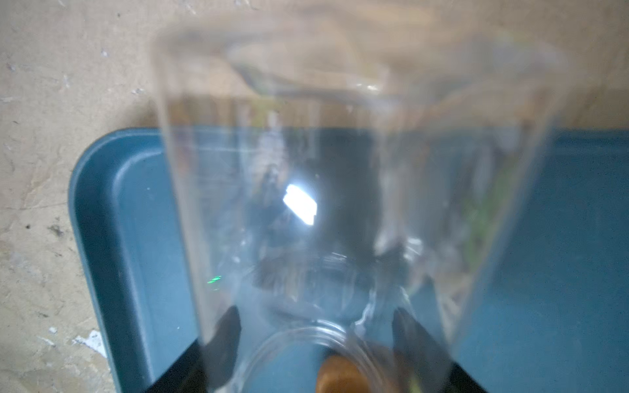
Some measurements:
Which is nearer in depth, the spot at pixel (60, 350) or the spot at pixel (502, 242)?
Answer: the spot at pixel (502, 242)
Compare the spot at pixel (466, 355) with the spot at pixel (107, 110): which one is closer to the camera?
Answer: the spot at pixel (107, 110)
Find the distance between the spot at pixel (51, 258) and the camera. In millimeters, please.
Answer: 114 mm
Determine the distance from the spot at pixel (107, 110) to the spot at pixel (502, 242). In millimeters, please.
Answer: 187 mm
